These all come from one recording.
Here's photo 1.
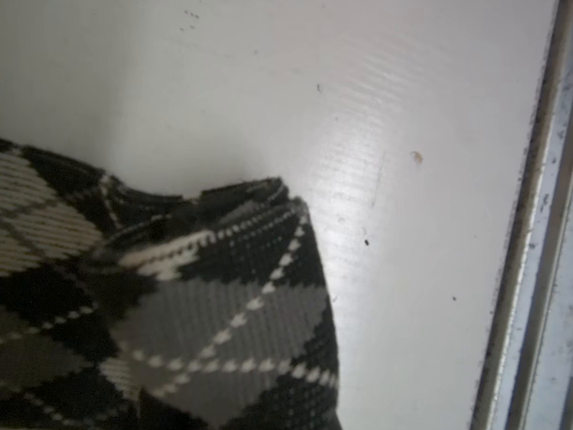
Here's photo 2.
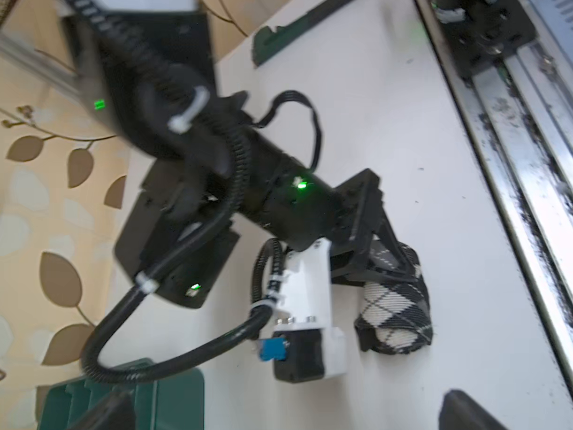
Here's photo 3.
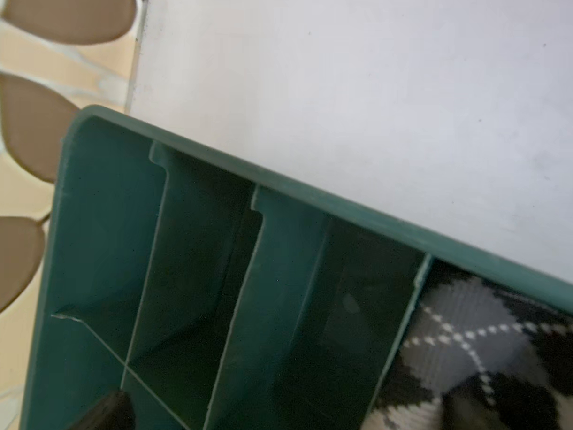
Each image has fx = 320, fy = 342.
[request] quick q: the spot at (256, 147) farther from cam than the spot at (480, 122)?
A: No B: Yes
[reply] B: Yes
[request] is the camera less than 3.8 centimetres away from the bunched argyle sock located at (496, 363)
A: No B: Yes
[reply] A: No
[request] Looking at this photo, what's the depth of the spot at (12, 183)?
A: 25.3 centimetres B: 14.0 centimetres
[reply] A: 25.3 centimetres
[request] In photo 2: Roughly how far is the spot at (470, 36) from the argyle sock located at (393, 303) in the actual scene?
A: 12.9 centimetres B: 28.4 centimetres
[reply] B: 28.4 centimetres
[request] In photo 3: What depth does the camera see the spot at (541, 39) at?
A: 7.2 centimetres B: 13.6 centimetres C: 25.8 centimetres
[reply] B: 13.6 centimetres
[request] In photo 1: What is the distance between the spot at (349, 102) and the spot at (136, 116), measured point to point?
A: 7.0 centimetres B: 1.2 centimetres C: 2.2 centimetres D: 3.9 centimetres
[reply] A: 7.0 centimetres
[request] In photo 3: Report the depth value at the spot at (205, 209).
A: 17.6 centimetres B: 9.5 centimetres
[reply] A: 17.6 centimetres
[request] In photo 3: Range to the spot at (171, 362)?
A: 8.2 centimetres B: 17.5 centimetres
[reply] B: 17.5 centimetres
